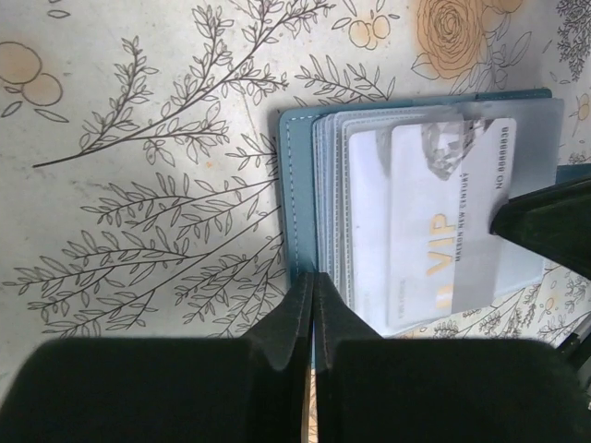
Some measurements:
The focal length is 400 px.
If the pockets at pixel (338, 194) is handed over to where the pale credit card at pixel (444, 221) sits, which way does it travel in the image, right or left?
Right.
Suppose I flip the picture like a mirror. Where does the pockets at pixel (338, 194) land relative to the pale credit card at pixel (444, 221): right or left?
Right.
